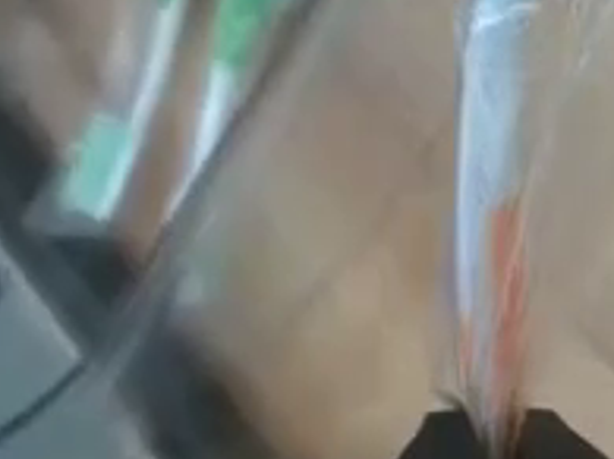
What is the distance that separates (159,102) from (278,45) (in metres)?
0.048

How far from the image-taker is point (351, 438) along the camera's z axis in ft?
0.901

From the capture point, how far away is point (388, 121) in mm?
259

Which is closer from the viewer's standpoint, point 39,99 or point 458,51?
point 458,51

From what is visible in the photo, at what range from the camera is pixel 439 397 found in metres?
0.256

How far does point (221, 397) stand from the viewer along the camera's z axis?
0.984 feet

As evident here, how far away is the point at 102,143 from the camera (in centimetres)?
32.5

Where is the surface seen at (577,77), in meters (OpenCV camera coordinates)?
(0.061, -0.034, 0.226)

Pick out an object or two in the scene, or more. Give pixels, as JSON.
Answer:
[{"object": "wrapped orange-accented toothbrush", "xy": [495, 259]}]

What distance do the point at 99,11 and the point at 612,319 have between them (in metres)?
0.184

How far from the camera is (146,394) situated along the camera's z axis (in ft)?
0.984

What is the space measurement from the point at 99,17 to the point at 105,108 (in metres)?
0.027

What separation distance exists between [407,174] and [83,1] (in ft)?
0.424

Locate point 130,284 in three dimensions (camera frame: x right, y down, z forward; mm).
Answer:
(-53, 17, 319)

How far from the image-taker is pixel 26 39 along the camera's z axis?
34.5cm

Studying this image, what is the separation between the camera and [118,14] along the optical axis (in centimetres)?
31.7
